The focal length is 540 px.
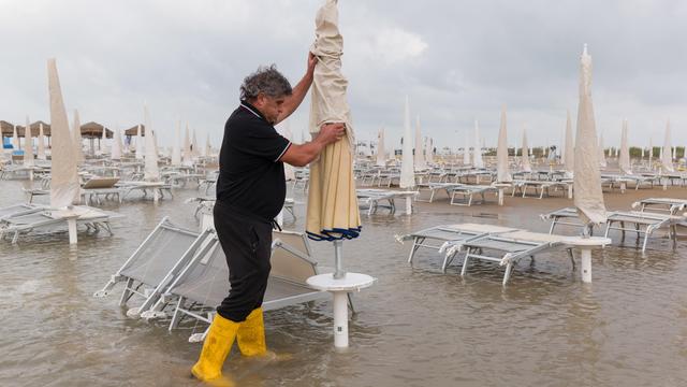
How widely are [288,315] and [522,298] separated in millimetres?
2356

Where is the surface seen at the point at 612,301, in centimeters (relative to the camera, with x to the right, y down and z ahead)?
(261, 105, 520)

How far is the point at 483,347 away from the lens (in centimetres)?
394

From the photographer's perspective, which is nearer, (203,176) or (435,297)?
(435,297)

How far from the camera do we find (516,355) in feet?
12.4

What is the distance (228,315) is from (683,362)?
10.1 ft

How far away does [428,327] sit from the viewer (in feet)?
14.4

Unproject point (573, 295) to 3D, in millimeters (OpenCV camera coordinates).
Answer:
(2342, 1032, 5445)

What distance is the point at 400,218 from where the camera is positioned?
38.0ft

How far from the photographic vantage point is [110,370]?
347 centimetres

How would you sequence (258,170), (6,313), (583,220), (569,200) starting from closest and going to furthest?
(258,170), (6,313), (583,220), (569,200)

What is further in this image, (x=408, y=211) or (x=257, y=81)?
(x=408, y=211)

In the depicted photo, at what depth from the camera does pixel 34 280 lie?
5891 millimetres

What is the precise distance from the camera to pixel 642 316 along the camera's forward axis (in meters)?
4.71

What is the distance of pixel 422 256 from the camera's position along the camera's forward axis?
7.45m

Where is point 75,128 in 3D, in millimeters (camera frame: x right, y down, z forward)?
(-9200, -2231, 18391)

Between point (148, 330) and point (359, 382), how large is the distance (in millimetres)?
1882

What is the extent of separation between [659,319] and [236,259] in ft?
12.3

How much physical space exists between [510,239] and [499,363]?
9.70ft

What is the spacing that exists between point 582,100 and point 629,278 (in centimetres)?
212

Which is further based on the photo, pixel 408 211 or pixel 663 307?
pixel 408 211

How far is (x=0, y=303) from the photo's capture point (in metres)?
4.99

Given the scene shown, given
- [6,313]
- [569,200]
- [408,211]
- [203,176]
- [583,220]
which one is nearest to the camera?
[6,313]
